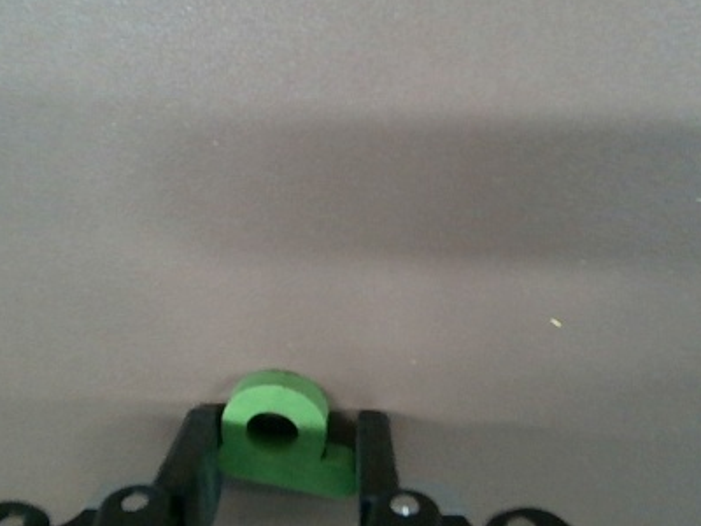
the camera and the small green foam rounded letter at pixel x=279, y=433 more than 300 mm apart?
no

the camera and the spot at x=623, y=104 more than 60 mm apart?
yes

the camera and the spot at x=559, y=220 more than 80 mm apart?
yes

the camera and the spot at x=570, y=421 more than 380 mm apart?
no

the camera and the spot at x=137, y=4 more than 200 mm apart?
no

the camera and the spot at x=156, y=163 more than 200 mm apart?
no

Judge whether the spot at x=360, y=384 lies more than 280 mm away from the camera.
no

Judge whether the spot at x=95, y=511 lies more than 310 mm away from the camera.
no

